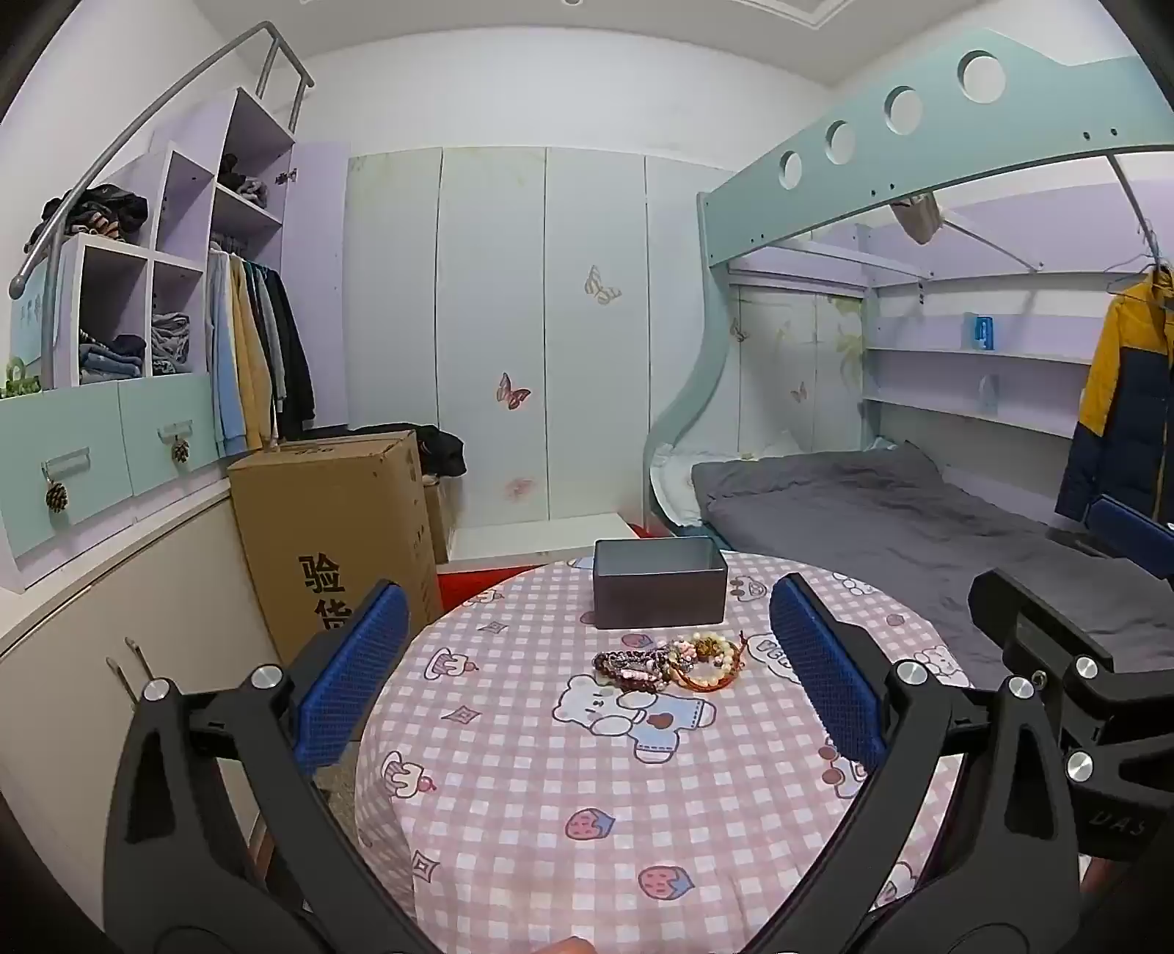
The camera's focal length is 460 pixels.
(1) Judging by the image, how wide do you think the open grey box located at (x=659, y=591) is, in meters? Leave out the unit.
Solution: 0.140
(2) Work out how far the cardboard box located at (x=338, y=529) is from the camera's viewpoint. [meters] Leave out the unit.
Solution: 0.883
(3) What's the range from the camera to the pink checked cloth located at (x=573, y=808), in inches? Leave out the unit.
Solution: 9.2
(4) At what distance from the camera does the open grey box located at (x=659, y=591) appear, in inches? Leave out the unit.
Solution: 17.8
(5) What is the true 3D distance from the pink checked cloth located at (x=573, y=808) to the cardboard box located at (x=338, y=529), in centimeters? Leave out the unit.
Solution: 85.1
